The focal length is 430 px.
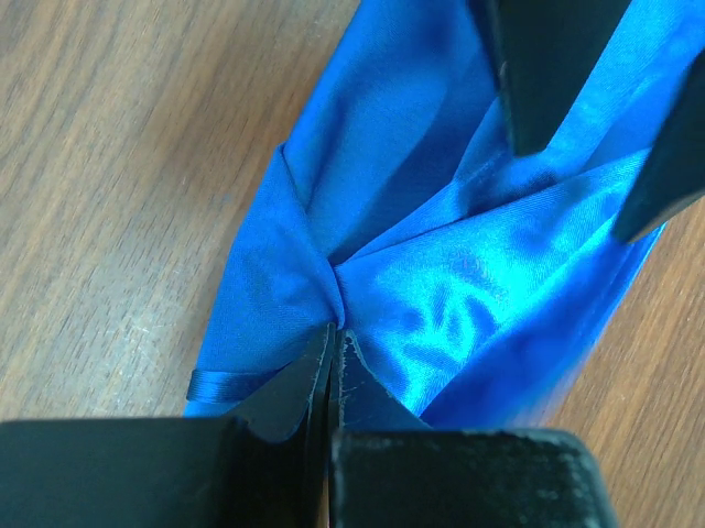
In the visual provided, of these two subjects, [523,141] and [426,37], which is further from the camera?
[426,37]

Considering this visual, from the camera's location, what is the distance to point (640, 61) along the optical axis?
0.167m

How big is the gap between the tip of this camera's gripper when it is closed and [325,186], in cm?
5.3

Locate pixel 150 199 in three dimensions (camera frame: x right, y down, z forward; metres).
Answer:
(-0.070, -0.023, 0.142)

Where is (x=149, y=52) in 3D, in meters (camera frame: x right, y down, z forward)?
(-0.069, -0.071, 0.139)

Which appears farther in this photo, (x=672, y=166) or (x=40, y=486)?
(x=672, y=166)

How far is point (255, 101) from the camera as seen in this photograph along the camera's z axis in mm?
147

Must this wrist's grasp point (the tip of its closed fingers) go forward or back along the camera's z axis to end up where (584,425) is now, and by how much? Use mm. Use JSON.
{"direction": "forward", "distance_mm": 34}

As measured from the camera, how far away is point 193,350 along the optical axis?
148 millimetres

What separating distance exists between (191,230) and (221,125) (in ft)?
0.121

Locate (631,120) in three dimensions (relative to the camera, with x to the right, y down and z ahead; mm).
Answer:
(108, -58, 168)

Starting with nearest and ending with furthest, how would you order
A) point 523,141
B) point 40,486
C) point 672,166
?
point 40,486, point 672,166, point 523,141

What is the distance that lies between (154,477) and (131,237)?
0.129 metres

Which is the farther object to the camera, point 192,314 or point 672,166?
point 192,314

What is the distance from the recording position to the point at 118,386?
0.143 metres

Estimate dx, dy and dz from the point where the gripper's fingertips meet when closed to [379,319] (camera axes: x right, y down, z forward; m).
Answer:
(0.015, -0.006, 0.000)

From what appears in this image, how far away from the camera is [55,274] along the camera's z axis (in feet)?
0.451

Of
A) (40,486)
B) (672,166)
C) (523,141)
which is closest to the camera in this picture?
(40,486)

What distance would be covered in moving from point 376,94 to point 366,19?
0.025 meters

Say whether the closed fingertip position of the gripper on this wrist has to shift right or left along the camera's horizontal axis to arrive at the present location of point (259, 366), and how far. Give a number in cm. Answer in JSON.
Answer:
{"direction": "left", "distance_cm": 2.4}

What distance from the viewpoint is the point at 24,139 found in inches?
5.24

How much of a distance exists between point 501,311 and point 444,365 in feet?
0.096

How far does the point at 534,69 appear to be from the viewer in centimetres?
10.6

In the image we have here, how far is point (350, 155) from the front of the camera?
150 mm

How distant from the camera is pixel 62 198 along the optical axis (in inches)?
5.37

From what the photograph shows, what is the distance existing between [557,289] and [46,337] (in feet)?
0.601

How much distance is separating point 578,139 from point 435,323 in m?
0.090
